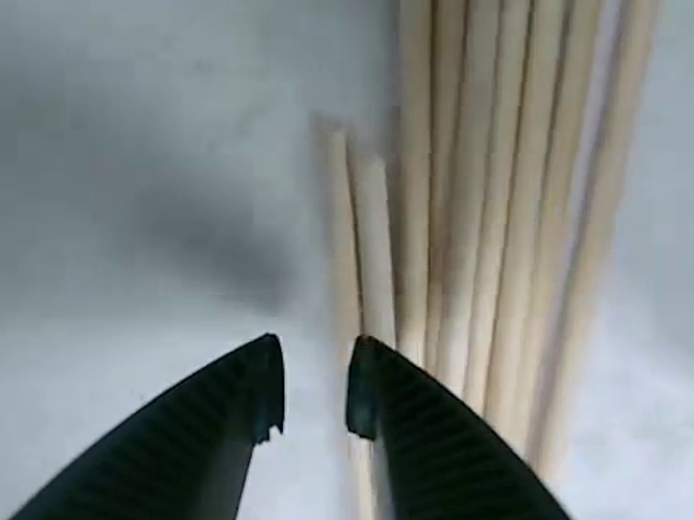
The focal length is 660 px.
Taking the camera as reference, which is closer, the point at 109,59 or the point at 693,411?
the point at 109,59

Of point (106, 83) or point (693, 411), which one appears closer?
point (106, 83)

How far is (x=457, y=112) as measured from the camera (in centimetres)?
13.5

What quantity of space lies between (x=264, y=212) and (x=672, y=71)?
0.089m

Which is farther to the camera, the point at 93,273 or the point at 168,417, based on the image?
the point at 93,273

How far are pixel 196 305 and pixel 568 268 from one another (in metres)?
0.080

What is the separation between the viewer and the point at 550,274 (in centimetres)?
14.6

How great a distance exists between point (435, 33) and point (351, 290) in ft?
0.178

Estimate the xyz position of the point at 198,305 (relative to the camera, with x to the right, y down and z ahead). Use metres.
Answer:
(-0.031, 0.009, 0.135)

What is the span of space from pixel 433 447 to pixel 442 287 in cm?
5.0

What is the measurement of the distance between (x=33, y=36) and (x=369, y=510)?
0.121 m

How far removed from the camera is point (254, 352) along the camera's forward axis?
0.406ft

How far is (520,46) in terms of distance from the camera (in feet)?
0.436

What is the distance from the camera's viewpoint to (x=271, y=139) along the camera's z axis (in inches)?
5.13

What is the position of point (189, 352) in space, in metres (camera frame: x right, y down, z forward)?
(-0.033, 0.019, 0.137)

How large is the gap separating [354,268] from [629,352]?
2.63 inches

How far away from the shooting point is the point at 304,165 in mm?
132

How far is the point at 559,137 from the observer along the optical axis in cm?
13.9

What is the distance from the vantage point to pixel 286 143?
0.430 ft

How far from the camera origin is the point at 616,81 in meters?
0.138

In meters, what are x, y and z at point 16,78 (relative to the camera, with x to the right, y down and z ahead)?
(-0.061, -0.034, 0.120)
